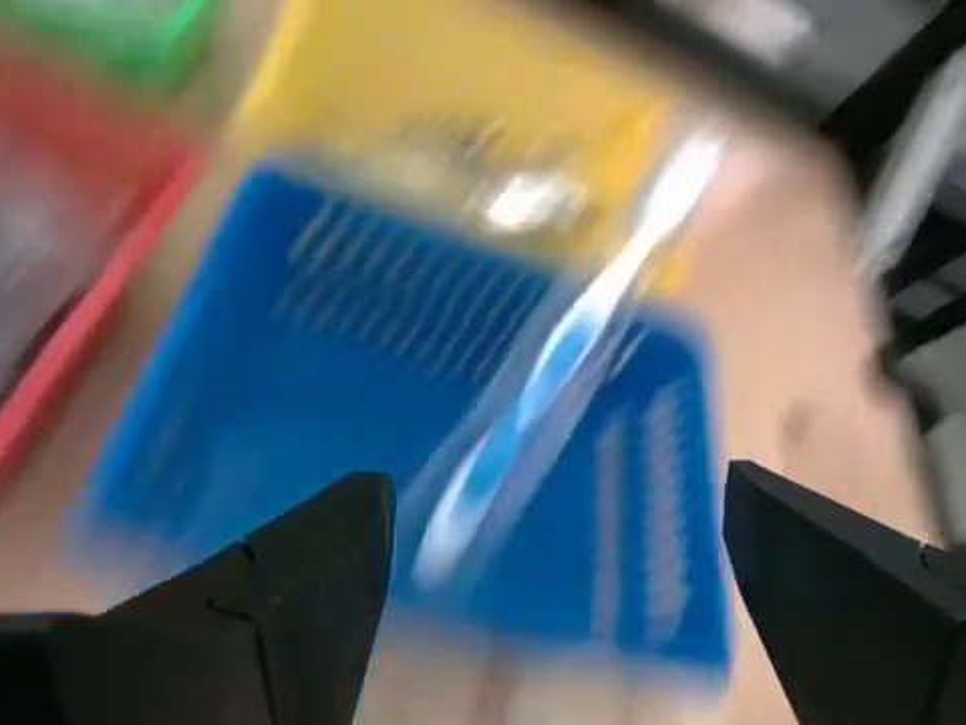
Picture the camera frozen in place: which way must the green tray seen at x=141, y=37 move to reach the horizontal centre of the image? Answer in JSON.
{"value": "right"}
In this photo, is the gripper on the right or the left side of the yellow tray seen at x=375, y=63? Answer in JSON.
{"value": "right"}
